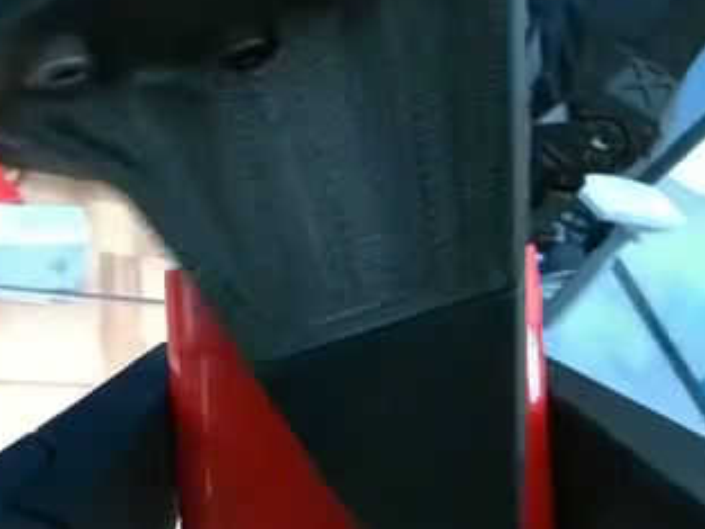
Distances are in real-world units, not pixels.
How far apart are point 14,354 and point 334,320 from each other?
1.139 ft

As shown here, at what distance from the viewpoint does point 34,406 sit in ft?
1.174

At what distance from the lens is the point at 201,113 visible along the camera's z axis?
70 millimetres

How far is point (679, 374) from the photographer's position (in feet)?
6.701

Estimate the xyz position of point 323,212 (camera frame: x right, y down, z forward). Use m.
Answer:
(-0.003, -0.005, 0.074)

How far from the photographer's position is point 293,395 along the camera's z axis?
0.257 feet

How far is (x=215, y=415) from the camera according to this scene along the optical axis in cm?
8.5

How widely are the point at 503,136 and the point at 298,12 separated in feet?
0.076

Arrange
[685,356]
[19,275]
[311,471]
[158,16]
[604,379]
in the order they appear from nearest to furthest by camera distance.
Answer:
[158,16], [311,471], [19,275], [604,379], [685,356]

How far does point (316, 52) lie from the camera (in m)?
0.069

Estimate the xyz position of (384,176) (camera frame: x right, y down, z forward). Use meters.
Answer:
(0.003, -0.009, 0.073)

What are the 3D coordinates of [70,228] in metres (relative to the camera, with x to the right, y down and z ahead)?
(-0.153, -0.020, 0.383)

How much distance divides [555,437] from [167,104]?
5.9cm

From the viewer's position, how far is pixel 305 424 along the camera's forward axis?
7.9cm

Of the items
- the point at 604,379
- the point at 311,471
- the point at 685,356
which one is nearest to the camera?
the point at 311,471

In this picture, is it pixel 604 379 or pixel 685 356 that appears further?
pixel 685 356

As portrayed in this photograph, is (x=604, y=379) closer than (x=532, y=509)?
No

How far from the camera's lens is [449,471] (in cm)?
8.2

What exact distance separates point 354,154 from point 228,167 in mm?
13

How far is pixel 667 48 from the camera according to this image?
1.667 feet
